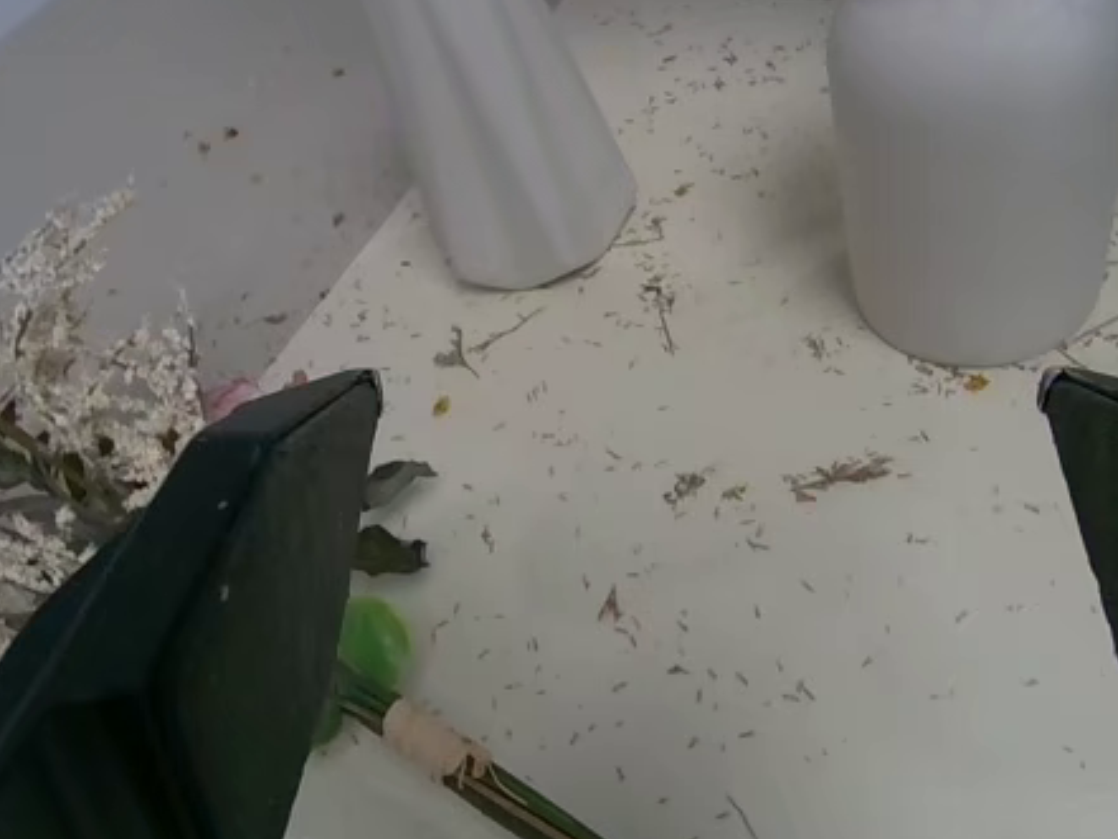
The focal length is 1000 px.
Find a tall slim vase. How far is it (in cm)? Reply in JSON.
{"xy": [520, 171], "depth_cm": 32.2}
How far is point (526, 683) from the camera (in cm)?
26.4
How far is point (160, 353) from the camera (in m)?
0.261
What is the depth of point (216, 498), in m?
0.071
